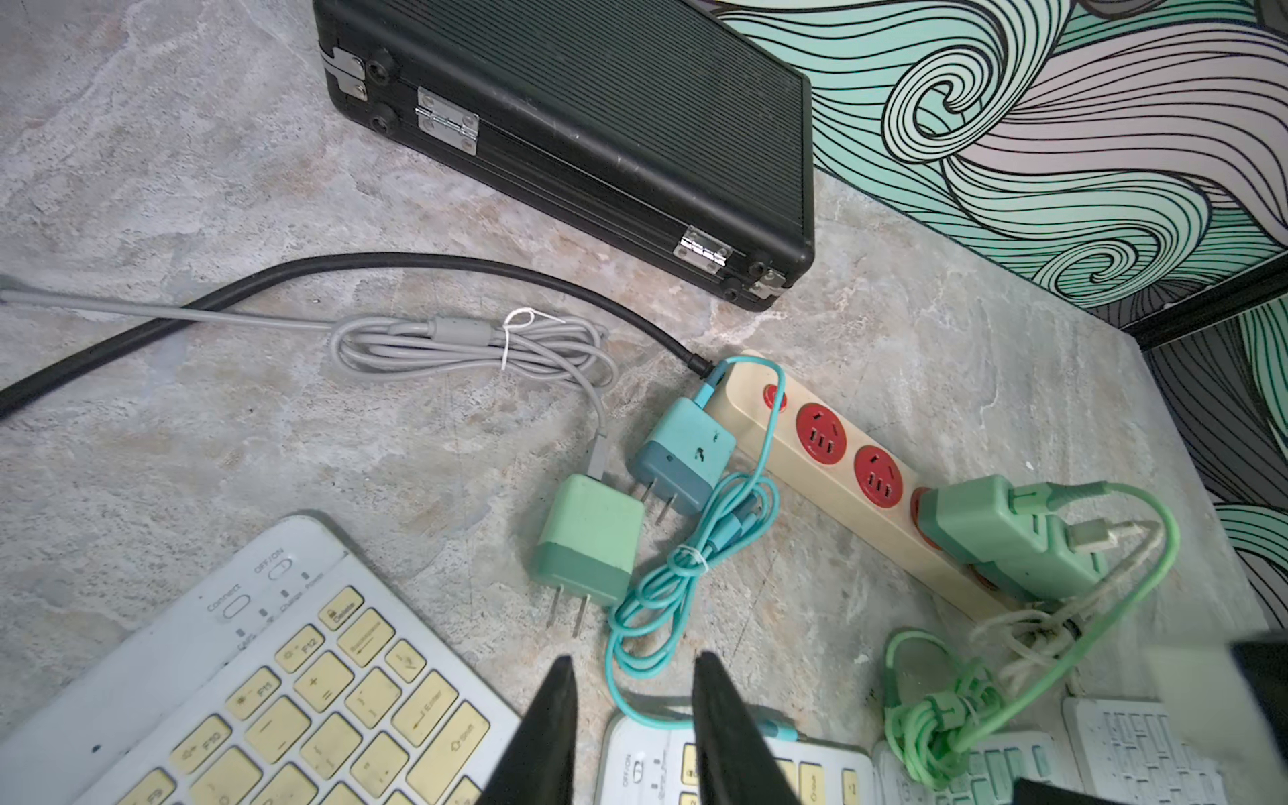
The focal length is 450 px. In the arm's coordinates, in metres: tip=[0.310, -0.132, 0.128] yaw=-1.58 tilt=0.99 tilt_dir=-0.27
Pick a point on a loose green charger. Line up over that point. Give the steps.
Loose green charger: at (592, 552)
Going straight down, the gripper lands at: (532, 662)
Offset right in the image: about 0.017 m
Offset up in the image: about 0.040 m
Image right, in the arm's axes = (cos(yaw), sin(yaw)) = (cos(-1.58), sin(-1.58)) = (-0.009, -1.000)
Image up, in the arm's axes = (-sin(yaw), cos(yaw)) = (1.000, -0.009)
Move = offset right * image right + offset up * image up = 0.017 * (-0.009, -1.000) + 0.040 * (1.000, -0.009) = (0.040, -0.017) m
Target = tip + move = (0.310, -0.132) + (0.040, -0.017) = (0.350, -0.149) m
Length of the move = sqrt(0.040^2 + (-0.017)^2) = 0.043 m
Lined up already (within 0.02 m)? 0.043 >= 0.02, so no
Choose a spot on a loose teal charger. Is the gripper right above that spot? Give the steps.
Loose teal charger: at (687, 453)
Going straight down, the gripper lands at: (532, 662)
Offset right in the image: about 0.066 m
Offset up in the image: about 0.091 m
Image right, in the arm's axes = (cos(yaw), sin(yaw)) = (cos(-1.58), sin(-1.58)) = (-0.009, -1.000)
Image up, in the arm's axes = (-sin(yaw), cos(yaw)) = (1.000, -0.009)
Move = offset right * image right + offset up * image up = 0.066 * (-0.009, -1.000) + 0.091 * (1.000, -0.009) = (0.090, -0.067) m
Target = tip + move = (0.310, -0.132) + (0.090, -0.067) = (0.400, -0.199) m
Length of the move = sqrt(0.090^2 + (-0.067)^2) = 0.112 m
Lined up (within 0.02 m)? 0.112 >= 0.02, so no
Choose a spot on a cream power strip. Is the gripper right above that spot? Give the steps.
Cream power strip: at (836, 473)
Going straight down, the gripper lands at: (532, 662)
Offset right in the image: about 0.166 m
Offset up in the image: about 0.094 m
Image right, in the arm's axes = (cos(yaw), sin(yaw)) = (cos(-1.58), sin(-1.58)) = (-0.009, -1.000)
Image up, in the arm's axes = (-sin(yaw), cos(yaw)) = (1.000, -0.009)
Move = offset right * image right + offset up * image up = 0.166 * (-0.009, -1.000) + 0.094 * (1.000, -0.009) = (0.093, -0.167) m
Target = tip + move = (0.310, -0.132) + (0.093, -0.167) = (0.403, -0.299) m
Length of the move = sqrt(0.093^2 + (-0.167)^2) = 0.191 m
Lined up (within 0.02 m)? 0.191 >= 0.02, so no
